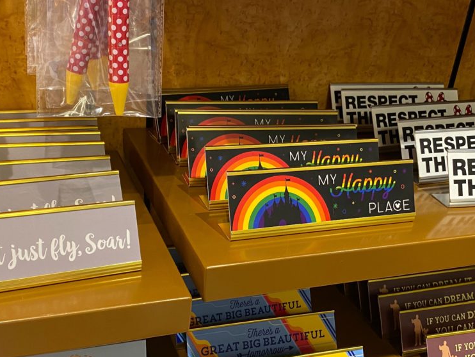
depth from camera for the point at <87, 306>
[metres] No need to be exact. 0.74 metres
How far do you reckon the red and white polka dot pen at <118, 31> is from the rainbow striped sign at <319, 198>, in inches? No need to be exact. 11 inches
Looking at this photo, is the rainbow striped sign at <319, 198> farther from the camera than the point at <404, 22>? No
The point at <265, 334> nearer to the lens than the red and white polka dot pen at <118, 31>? No
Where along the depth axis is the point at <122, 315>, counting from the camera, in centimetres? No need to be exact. 75 centimetres
